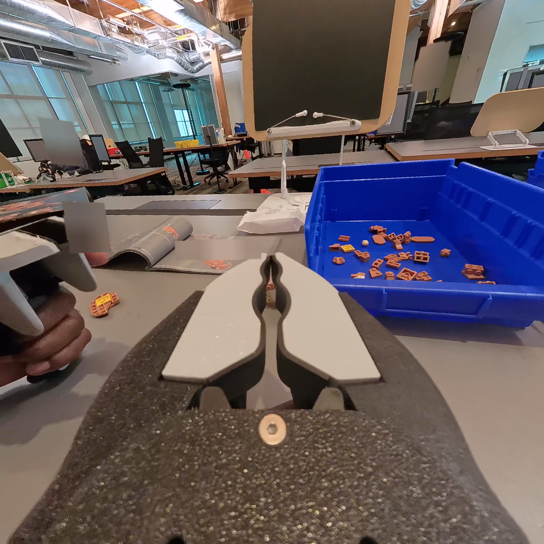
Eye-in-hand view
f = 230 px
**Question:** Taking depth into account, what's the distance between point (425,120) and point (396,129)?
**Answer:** 37.7 cm

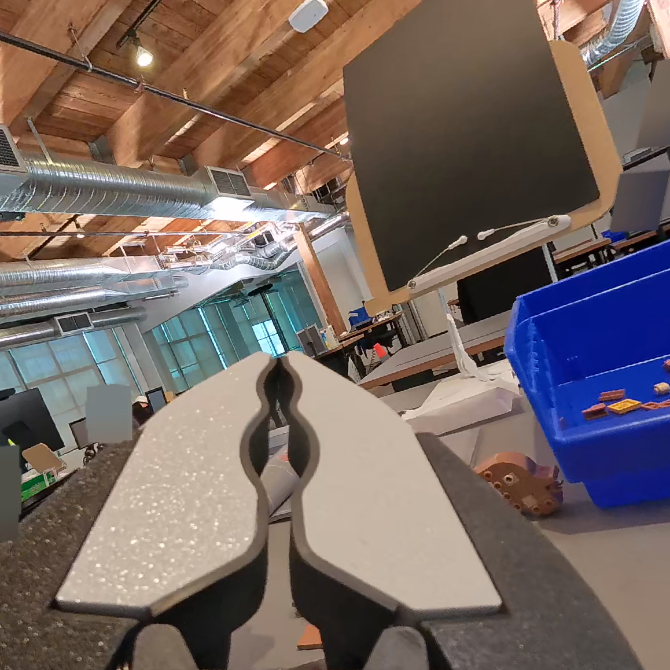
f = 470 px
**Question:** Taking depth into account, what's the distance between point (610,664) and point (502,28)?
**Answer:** 79.7 cm

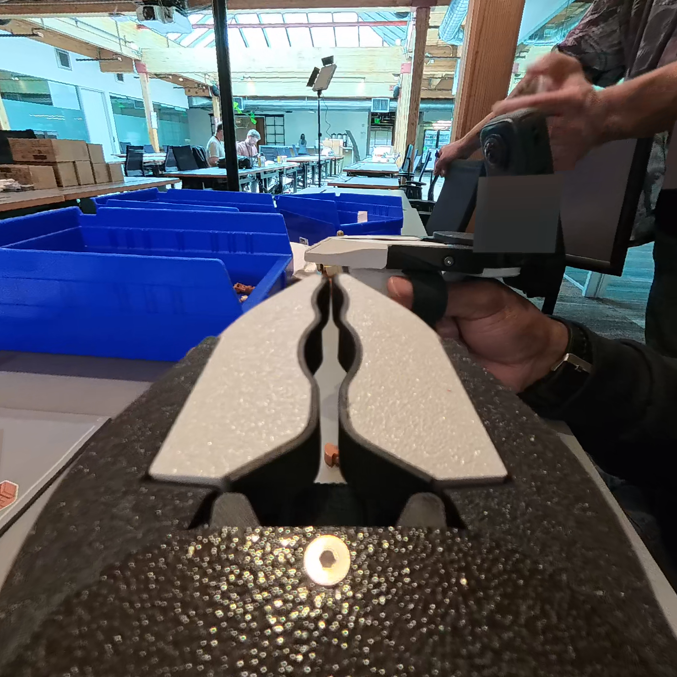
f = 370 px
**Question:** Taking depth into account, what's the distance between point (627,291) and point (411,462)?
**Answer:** 364.3 cm

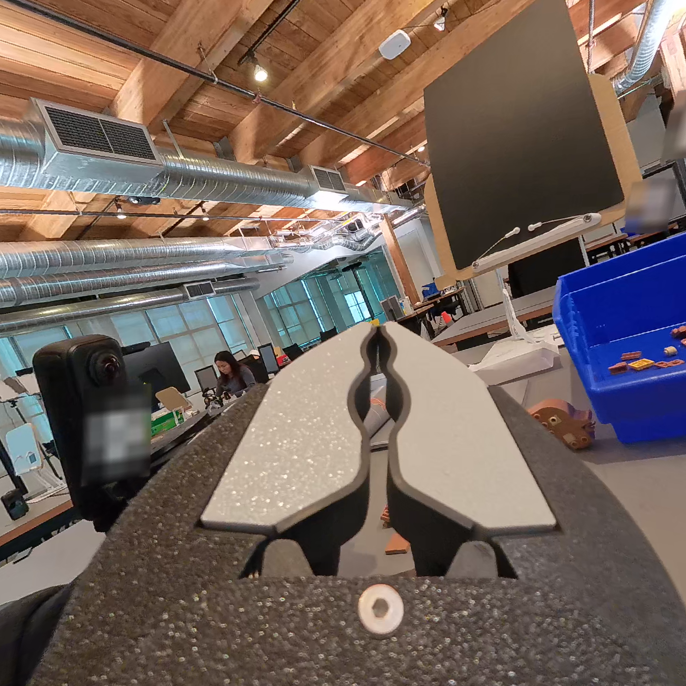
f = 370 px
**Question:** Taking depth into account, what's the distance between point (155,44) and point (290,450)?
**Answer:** 391.8 cm

